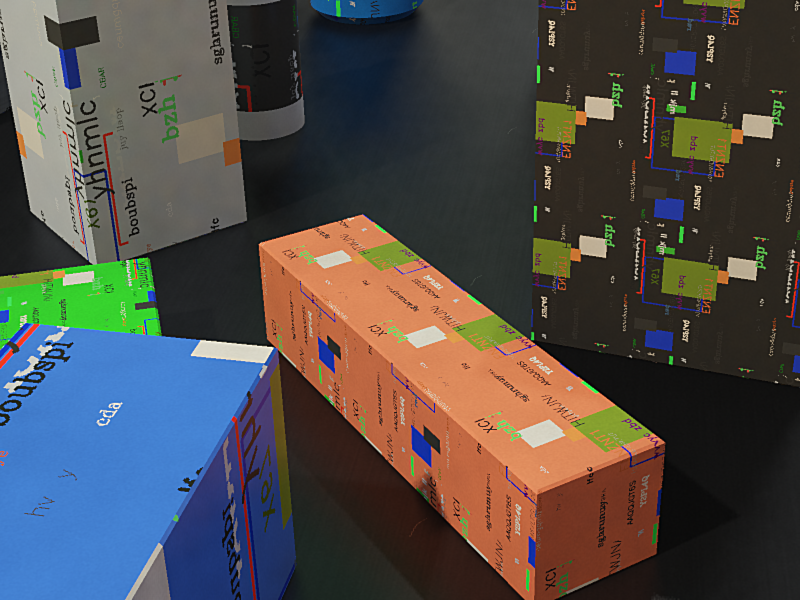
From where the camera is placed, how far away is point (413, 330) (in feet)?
1.39

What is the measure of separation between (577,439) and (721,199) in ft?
0.37

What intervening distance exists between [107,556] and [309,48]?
0.54 meters

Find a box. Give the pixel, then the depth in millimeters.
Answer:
[466, 408], 386 millimeters

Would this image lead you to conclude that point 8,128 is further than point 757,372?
Yes

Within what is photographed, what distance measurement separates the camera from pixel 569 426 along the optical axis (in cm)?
37.7

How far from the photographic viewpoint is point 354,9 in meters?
0.81

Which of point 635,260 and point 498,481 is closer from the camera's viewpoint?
point 498,481

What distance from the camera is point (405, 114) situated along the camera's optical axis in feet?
2.27

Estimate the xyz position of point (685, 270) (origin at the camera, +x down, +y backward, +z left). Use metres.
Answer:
(-0.010, -0.458, -0.096)

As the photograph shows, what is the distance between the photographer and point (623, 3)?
1.386 feet

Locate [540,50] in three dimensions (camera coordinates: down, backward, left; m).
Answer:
(-0.081, -0.440, -0.046)

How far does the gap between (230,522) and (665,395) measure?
189 millimetres

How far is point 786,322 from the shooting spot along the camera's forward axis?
1.487 ft

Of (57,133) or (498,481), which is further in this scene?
(57,133)

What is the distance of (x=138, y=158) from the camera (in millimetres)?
544

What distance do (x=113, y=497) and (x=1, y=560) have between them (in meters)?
0.03

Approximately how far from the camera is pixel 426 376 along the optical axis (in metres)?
0.40
